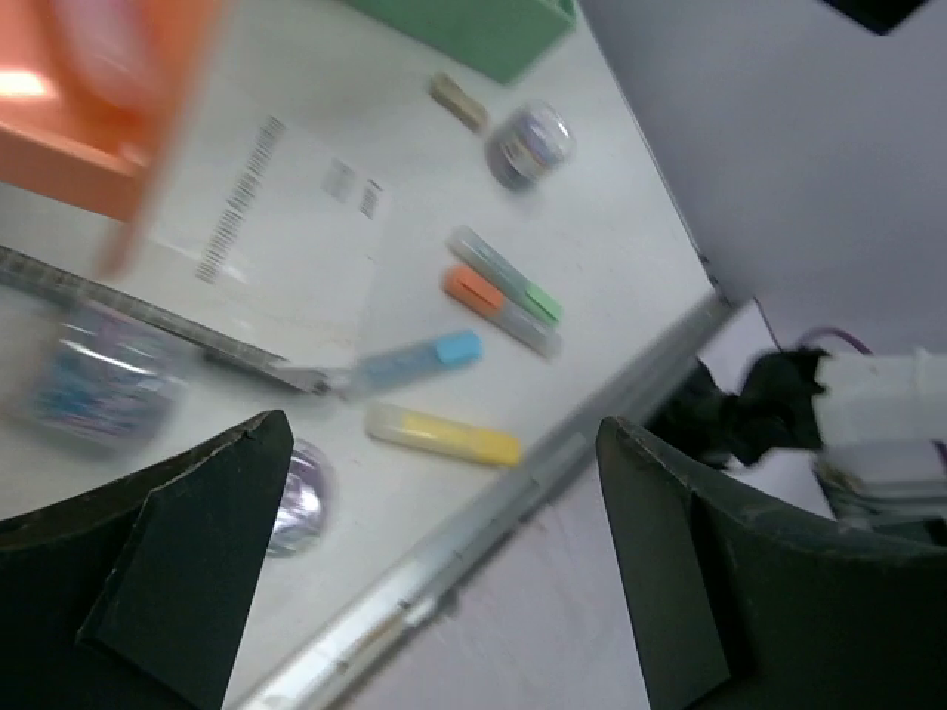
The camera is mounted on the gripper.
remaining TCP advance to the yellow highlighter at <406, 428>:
13 cm
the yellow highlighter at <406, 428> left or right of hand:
left
